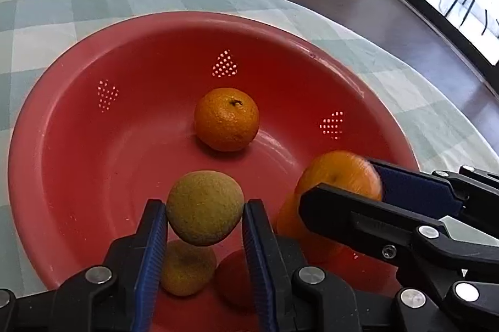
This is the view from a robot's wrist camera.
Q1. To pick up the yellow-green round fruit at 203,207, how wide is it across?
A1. 26 millimeters

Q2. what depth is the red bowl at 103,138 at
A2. 179 millimeters

